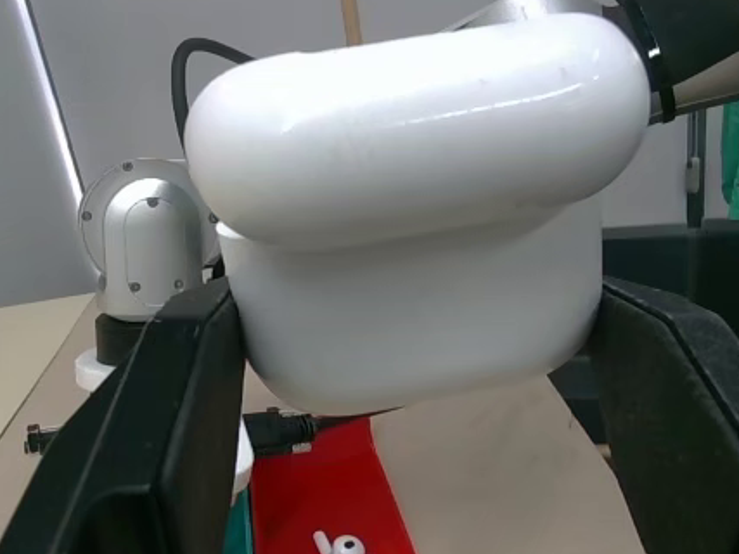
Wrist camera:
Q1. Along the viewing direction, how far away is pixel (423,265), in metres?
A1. 0.087 m

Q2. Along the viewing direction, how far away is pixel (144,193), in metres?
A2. 0.297 m

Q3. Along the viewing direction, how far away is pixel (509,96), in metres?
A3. 0.071 m

